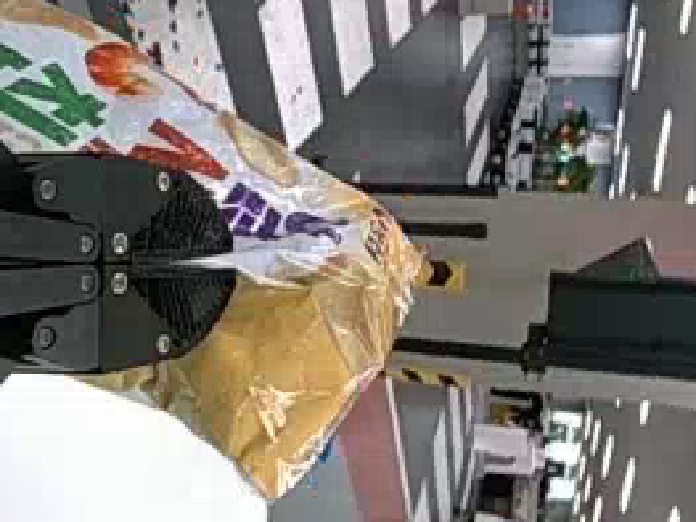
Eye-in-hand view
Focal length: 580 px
Which is nearer to us in this shot, the spot at pixel <234, 263> or the spot at pixel <408, 144>?
spot at pixel <234, 263>
How far away from the viewer does the crinkled yellow bag located at <289, 332> sit (centimeters)? Number only.
20
i need the depth for the spot at pixel <268, 86>
Answer in centimeters. Number only.
240
